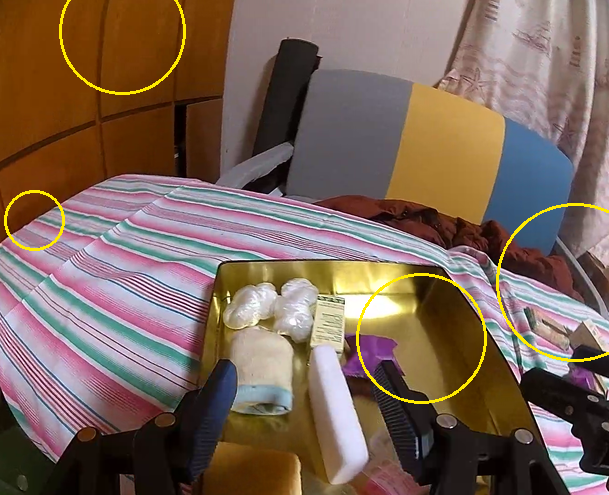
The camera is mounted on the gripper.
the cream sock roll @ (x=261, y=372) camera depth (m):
0.20
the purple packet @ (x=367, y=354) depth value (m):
0.24
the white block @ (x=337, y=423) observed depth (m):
0.15
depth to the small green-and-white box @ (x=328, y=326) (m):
0.26
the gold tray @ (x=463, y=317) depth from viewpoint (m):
0.28
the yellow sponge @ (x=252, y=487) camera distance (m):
0.12
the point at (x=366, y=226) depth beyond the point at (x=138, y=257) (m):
0.15
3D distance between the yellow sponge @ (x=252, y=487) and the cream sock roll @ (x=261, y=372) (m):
0.09
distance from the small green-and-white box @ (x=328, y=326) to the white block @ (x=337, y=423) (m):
0.11
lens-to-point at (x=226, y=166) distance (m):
1.52
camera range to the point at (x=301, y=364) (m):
0.25
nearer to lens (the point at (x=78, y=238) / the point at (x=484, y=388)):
point at (x=484, y=388)
